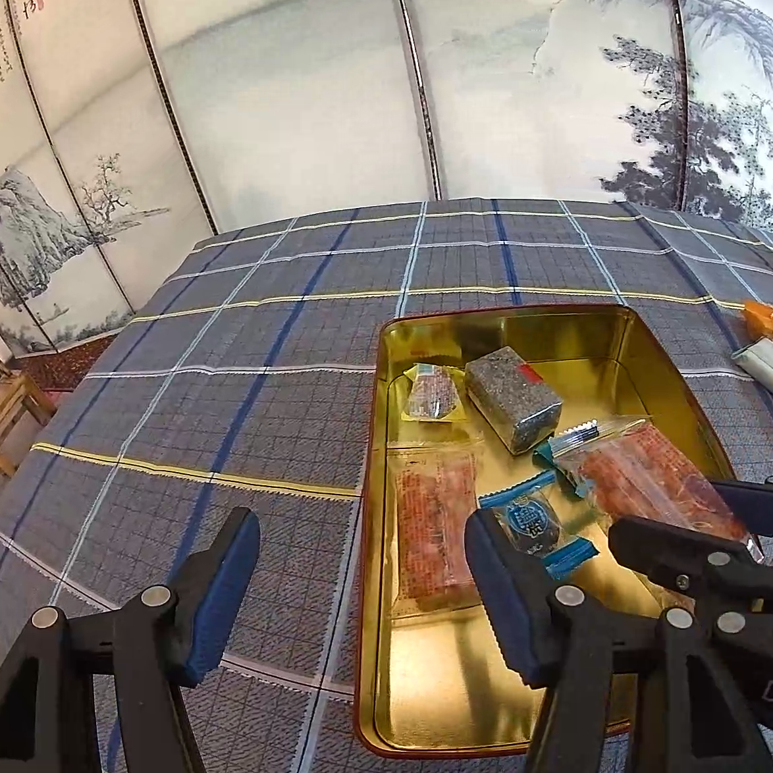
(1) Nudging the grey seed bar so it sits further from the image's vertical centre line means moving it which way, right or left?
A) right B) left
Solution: A
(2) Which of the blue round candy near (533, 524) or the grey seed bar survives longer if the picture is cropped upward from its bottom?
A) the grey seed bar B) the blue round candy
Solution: A
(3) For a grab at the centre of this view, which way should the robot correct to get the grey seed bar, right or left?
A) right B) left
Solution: A
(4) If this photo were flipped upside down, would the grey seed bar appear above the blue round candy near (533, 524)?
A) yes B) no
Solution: B
